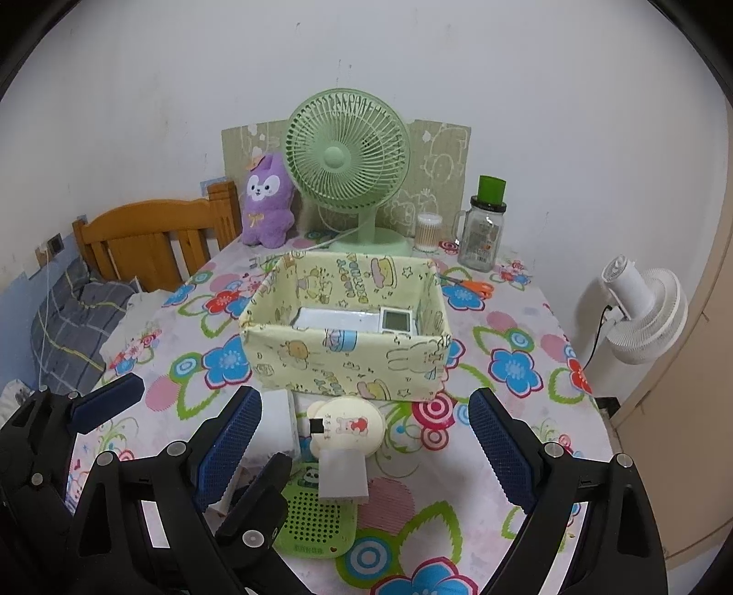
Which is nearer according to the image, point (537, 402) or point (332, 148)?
point (537, 402)

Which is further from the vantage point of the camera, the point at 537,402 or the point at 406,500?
the point at 537,402

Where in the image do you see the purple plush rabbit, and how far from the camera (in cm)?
(268, 206), 55.7 cm

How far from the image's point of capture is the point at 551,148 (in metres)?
0.461

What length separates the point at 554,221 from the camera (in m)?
0.566

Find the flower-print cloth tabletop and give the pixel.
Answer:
(513, 366)

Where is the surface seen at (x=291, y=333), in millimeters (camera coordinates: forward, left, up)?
(237, 62, -17)

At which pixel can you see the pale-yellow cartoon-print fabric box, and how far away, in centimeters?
[348, 362], 25.3 centimeters

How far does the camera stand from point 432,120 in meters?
0.488

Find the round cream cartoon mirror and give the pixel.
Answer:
(346, 426)

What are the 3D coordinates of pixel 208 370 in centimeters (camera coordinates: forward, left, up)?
(31.9, 20.0, -7.2)

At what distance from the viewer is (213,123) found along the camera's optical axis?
52.3 centimetres

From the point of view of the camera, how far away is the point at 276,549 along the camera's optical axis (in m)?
0.163

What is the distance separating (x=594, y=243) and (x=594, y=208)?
0.103 metres

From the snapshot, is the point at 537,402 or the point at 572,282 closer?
the point at 537,402

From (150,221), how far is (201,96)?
16.70 inches

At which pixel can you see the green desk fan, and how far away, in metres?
(348, 156), 0.370 metres

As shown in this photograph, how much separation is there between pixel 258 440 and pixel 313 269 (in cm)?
22.7

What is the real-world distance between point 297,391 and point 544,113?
28.55 inches

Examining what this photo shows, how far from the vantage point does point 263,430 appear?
0.746ft

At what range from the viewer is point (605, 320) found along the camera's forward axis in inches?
20.92

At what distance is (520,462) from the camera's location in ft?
0.214
